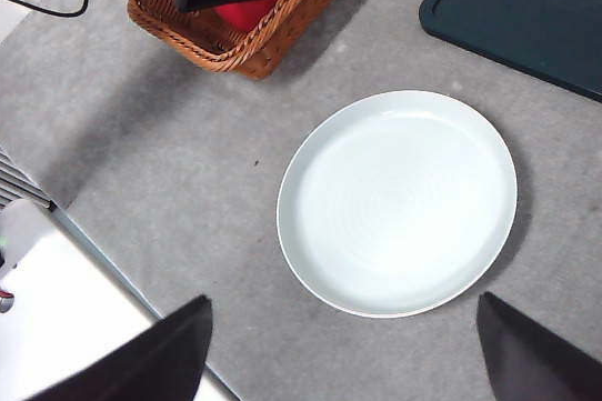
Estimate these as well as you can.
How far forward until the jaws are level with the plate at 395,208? 252 millimetres or so.
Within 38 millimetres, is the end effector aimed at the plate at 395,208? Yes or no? No
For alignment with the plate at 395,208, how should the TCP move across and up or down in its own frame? It's 40 millimetres to the right and 82 millimetres down in the gripper's frame.
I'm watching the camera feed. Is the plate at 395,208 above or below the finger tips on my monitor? The plate at 395,208 appears above the finger tips in the frame.
